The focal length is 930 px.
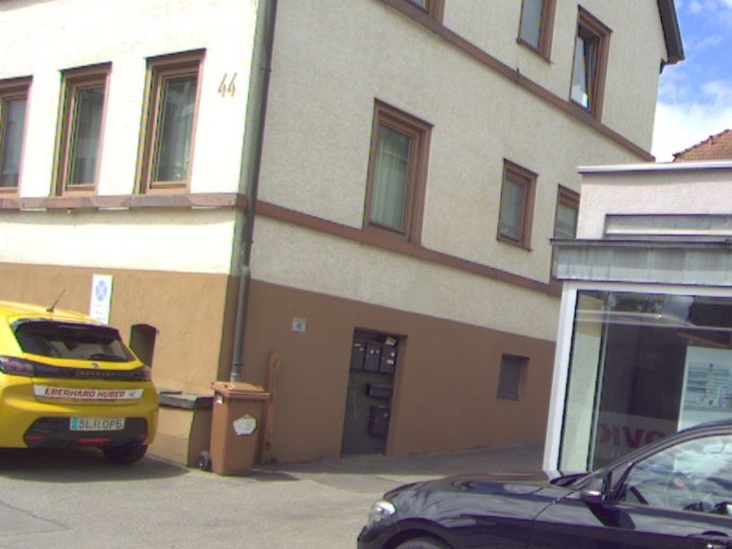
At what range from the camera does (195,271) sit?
11.1 metres

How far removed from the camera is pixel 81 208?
12.8m

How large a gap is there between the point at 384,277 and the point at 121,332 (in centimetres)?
317

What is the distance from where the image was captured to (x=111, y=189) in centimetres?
1242

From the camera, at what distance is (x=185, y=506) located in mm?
8340

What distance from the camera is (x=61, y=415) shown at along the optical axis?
902 cm

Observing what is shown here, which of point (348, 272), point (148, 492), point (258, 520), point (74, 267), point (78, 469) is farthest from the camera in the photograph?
point (74, 267)

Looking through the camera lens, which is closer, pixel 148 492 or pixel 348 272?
pixel 148 492

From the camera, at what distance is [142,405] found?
9704 mm

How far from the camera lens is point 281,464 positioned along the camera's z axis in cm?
1105

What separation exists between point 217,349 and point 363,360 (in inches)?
87.0

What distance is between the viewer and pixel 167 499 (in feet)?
28.3

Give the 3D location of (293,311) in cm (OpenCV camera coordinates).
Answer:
(-80, 43, 1124)

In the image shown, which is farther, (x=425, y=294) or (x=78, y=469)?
(x=425, y=294)

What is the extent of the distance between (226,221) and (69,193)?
334 centimetres

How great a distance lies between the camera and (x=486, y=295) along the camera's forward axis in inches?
544

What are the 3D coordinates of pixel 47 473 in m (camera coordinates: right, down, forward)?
(-2.86, 1.79, 9.21)

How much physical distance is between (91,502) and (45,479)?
0.92 m

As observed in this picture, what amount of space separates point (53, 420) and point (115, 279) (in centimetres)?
330

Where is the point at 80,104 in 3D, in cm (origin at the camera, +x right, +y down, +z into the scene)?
(-356, -204, 1350)

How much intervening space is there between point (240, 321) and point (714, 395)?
571cm

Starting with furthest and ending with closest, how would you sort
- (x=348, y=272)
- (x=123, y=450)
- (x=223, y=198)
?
(x=348, y=272), (x=223, y=198), (x=123, y=450)

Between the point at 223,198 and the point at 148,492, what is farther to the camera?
the point at 223,198
